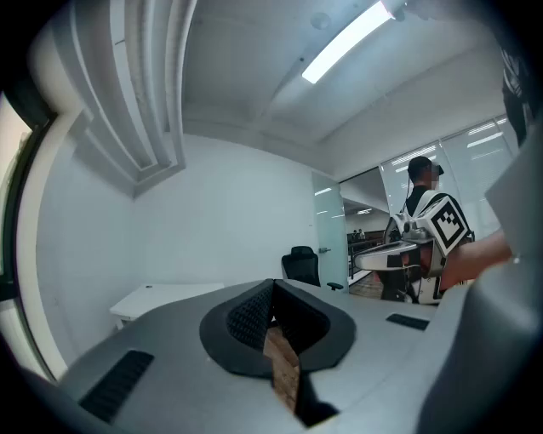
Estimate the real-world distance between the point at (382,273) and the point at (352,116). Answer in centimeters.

About 309.2 cm

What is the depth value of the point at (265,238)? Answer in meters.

About 1.588 m

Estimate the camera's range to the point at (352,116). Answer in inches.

About 75.2 in

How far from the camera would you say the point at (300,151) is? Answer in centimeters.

About 244.2 cm

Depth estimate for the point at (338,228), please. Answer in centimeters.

About 235.1 cm

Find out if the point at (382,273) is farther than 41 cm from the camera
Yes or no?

No

